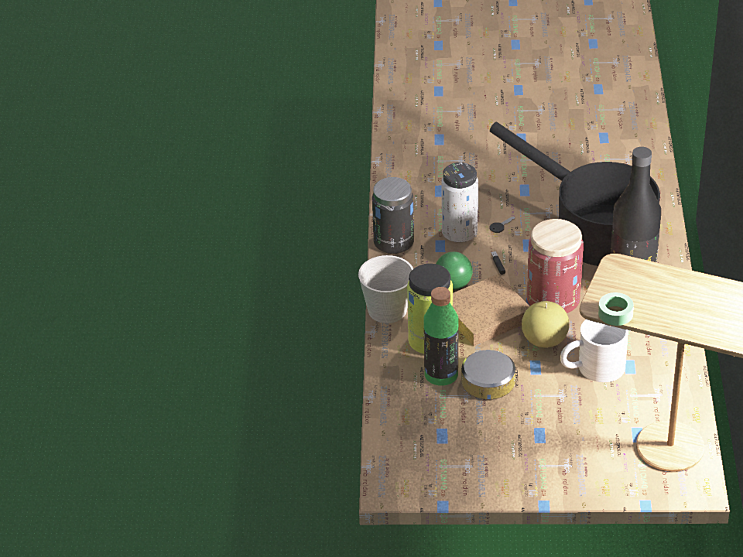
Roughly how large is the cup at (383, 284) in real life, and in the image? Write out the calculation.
Actual size ≈ 11.0 cm
Edges: (378, 321), (388, 255)
Size in the image = √((388 - 378)² + (321 - 255)²) = 67 px
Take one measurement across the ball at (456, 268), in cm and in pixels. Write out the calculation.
Actual size ≈ 6.0 cm
Edges: (447, 253), (466, 283)
Size in the image = √((466 - 447)² + (283 - 253)²) = 36 px
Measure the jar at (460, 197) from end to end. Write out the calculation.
Actual size ≈ 14.2 cm
Edges: (460, 162), (460, 242)
Size in the image = 242 - 162 = 80 px
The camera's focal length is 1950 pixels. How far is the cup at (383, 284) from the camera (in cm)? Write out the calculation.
Distance = focal length · actual size / size in the image = 1950 · 11.0 / 67 = 320.1 cm
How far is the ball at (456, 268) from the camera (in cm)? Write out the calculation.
Distance = focal length · actual size / size in the image = 1950 · 6.0 / 36 = 325.0 cm
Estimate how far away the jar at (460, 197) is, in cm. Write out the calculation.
Distance = focal length · actual size / size in the image = 1950 · 14.2 / 80 = 346.1 cm
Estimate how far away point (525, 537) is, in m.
3.95
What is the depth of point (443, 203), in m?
3.32
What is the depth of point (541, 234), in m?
3.15
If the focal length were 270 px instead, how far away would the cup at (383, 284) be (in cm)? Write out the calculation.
Distance = focal length · actual size / size in the image = 270 · 11.0 / 67 = 44.3 cm
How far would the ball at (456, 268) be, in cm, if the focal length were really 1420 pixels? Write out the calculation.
Distance = focal length · actual size / size in the image = 1420 · 6.0 / 36 = 236.7 cm
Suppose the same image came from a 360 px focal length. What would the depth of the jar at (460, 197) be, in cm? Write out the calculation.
Distance = focal length · actual size / size in the image = 360 · 14.2 / 80 = 63.9 cm
